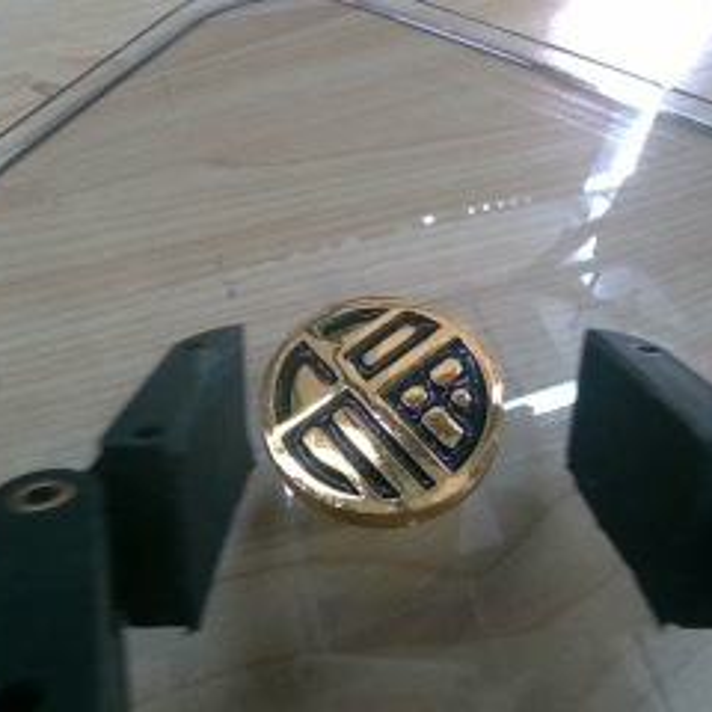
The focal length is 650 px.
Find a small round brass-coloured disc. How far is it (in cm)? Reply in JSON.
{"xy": [381, 390], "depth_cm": 8.8}
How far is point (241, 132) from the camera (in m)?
0.163
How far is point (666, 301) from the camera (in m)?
0.133
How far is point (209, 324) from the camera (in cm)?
13.3
